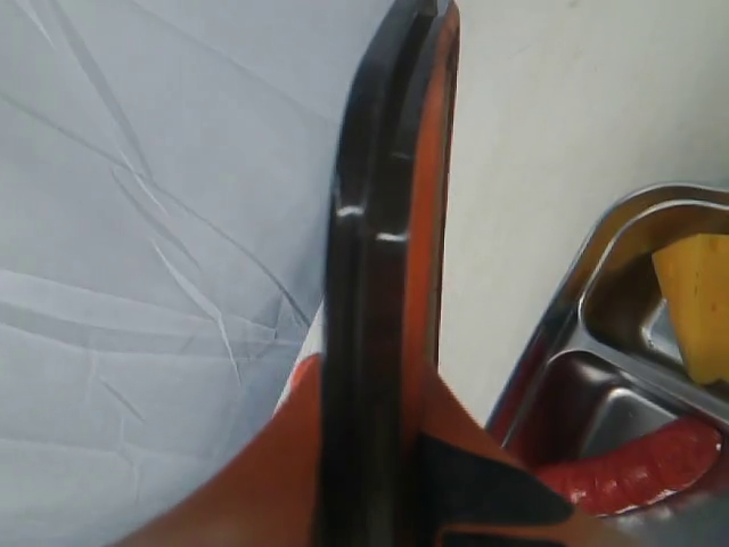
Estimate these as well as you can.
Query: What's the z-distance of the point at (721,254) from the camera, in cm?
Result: 25.8
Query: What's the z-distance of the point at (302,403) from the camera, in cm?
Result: 9.3
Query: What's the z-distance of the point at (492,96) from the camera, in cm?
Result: 51.8
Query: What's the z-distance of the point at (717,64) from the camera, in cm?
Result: 35.0
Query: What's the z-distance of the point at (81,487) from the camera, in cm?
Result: 56.2
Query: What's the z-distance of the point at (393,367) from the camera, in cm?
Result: 7.5
